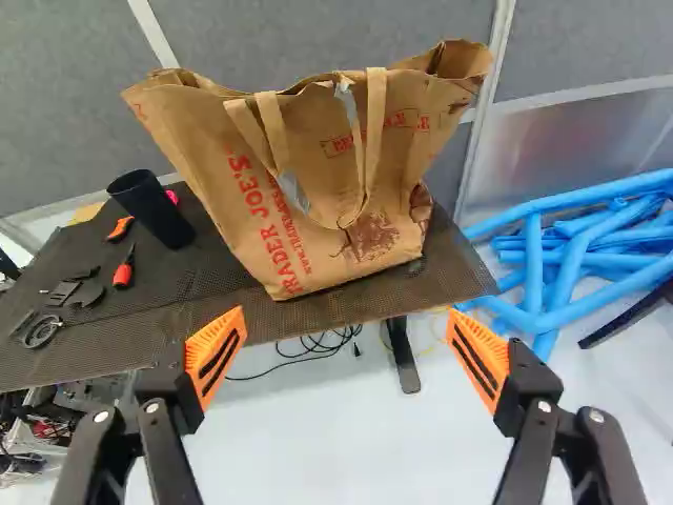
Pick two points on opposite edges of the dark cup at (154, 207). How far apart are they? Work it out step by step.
True span ≈ 7.5 cm
Opposite edges: (141, 222), (167, 195)
Apparent span = √((167 − 141)² + (222 − 195)²) = 37 px
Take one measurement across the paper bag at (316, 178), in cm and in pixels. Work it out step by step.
True span ≈ 28.2 cm
Opposite edges: (306, 79), (327, 286)
Apparent span = √((327 − 306)² + (286 − 79)²) = 208 px
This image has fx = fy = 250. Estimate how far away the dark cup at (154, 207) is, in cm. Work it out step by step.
Distance = focal length × true span ÷ apparent span = 250 × 7.5 ÷ 37 = 50.7 cm
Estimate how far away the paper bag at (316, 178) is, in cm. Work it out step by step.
Distance = focal length × true span ÷ apparent span = 250 × 28.2 ÷ 208 = 33.9 cm
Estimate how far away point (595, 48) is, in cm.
67.3
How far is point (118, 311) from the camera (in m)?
0.492
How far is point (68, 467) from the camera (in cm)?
8.1
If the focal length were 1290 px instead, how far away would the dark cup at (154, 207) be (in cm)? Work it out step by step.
Distance = focal length × true span ÷ apparent span = 1290 × 7.5 ÷ 37 = 261.5 cm
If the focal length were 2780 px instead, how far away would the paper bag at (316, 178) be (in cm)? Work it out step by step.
Distance = focal length × true span ÷ apparent span = 2780 × 28.2 ÷ 208 = 376.9 cm
